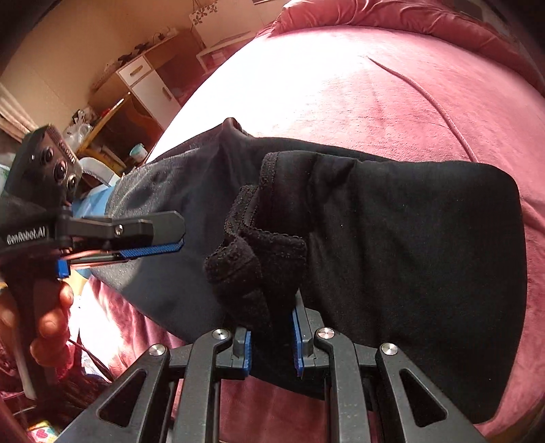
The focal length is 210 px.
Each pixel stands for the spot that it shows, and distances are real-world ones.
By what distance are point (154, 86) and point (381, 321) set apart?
1958 millimetres

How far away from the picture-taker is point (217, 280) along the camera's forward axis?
8.9 centimetres

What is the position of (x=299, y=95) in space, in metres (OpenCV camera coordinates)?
(0.052, -0.258, 0.313)

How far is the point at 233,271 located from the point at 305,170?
10.7 cm

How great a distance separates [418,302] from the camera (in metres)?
0.12

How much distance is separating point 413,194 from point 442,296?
8.3 centimetres

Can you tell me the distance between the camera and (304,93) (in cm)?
31.0

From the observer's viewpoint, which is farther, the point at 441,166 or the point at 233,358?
the point at 441,166

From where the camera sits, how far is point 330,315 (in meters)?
0.14

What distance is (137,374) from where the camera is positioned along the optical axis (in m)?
0.05

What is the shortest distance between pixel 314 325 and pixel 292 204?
0.313 feet

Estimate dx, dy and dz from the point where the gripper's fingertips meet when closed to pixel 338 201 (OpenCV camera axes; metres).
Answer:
(0.052, -0.065, 0.028)

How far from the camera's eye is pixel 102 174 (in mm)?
734

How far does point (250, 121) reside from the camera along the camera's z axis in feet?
1.06

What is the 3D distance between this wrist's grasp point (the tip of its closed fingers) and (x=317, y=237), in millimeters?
59

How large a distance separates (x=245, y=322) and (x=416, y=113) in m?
0.32

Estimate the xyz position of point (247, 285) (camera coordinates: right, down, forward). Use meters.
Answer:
(-0.010, 0.021, 0.092)

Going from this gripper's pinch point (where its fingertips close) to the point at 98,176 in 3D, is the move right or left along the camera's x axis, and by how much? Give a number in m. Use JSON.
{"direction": "left", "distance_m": 0.827}

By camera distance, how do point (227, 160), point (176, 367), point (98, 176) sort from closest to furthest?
point (176, 367), point (227, 160), point (98, 176)

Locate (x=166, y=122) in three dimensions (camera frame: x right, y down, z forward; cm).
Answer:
(-83.5, -92.3, 133.3)

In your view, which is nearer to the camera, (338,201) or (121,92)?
(338,201)

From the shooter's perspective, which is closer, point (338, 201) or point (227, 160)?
point (338, 201)

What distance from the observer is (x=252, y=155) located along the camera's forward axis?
0.710 feet

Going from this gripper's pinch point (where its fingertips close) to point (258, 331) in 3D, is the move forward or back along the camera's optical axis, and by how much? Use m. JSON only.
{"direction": "back", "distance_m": 0.032}

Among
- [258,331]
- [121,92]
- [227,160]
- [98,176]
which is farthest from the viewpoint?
[121,92]

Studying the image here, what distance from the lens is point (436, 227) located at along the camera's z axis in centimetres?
12.6

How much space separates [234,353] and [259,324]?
23 mm
